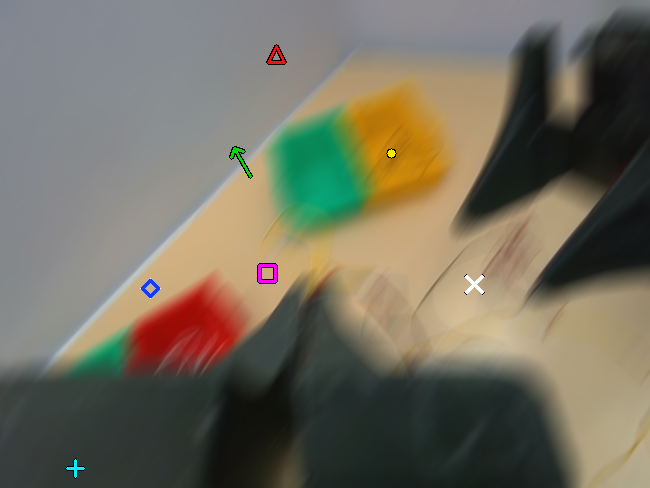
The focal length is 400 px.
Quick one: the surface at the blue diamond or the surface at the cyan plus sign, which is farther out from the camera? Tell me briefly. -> The surface at the blue diamond sits farther back.
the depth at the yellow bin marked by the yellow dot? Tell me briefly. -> Roughly 66.9 cm.
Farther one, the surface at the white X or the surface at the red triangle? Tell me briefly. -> The surface at the red triangle is deeper.
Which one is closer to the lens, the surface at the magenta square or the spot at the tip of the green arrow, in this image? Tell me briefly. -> The surface at the magenta square is nearer the lens.
